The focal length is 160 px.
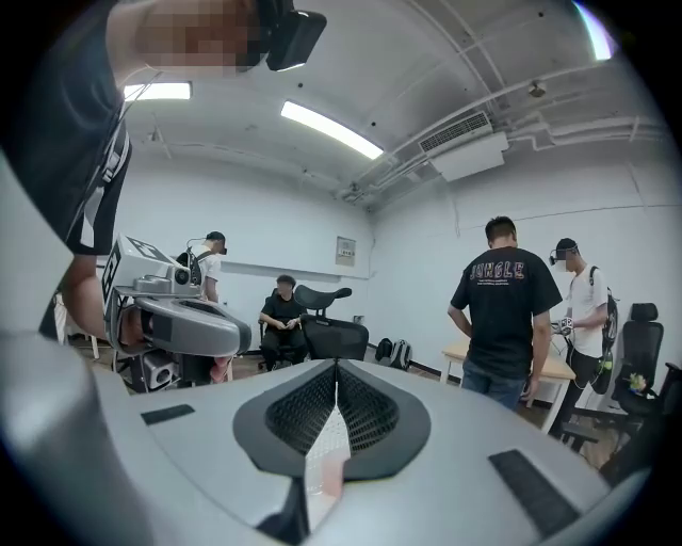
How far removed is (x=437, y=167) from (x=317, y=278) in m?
2.641

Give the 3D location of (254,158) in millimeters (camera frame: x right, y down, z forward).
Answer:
(-1355, -1956, 2072)

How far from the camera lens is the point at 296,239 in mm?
2730

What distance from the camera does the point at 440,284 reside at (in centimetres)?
224.4

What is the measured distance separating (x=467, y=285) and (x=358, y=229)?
2.870 meters

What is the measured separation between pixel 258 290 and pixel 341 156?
2612mm

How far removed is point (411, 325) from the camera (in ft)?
8.494

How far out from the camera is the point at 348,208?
3.286 metres

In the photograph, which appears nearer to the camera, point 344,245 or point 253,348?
point 253,348

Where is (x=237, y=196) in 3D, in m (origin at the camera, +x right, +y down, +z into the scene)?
(-1.627, -1.332, 2.188)

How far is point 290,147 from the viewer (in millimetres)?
2099

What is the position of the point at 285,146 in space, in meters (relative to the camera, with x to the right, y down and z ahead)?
(-0.843, -2.113, 2.073)

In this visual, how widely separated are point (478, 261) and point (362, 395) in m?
1.009

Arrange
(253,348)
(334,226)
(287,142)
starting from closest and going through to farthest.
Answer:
(287,142) → (253,348) → (334,226)

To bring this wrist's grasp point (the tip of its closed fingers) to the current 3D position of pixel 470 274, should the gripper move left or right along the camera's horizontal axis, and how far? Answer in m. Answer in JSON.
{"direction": "right", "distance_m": 0.753}

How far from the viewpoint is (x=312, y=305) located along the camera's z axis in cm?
87.6

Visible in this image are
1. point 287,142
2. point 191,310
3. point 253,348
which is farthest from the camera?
point 253,348

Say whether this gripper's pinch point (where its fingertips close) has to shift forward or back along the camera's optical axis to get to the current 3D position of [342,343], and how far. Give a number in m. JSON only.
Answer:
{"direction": "forward", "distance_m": 0.836}

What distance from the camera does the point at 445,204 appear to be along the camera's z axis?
2.198 metres

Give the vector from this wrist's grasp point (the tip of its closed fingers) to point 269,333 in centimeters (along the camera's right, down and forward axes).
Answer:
(-80.2, 58.2, 165.3)

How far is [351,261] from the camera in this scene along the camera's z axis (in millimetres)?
3325

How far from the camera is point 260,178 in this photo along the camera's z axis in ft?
7.734

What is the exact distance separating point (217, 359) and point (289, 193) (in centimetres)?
307.3

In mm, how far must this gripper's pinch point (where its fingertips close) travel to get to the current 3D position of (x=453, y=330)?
2611

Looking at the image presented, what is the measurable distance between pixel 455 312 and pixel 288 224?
2.657 m

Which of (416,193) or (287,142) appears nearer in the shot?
(287,142)

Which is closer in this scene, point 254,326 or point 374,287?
point 254,326
